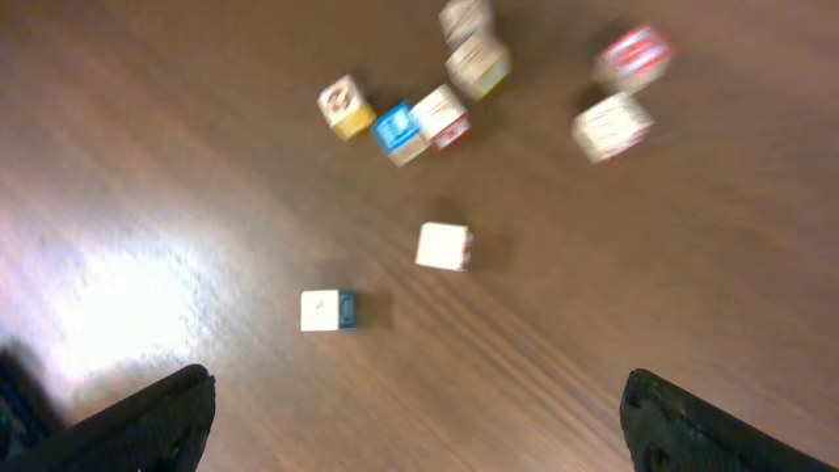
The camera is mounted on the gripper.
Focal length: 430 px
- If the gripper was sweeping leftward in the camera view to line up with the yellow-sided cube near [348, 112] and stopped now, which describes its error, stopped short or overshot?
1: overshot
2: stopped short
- 2
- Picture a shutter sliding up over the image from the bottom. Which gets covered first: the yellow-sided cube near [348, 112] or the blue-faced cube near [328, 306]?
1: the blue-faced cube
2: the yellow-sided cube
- 1
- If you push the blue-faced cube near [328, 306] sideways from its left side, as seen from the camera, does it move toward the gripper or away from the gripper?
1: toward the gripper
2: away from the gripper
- 1
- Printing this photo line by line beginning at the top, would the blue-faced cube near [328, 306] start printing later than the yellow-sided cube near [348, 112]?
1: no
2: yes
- 2
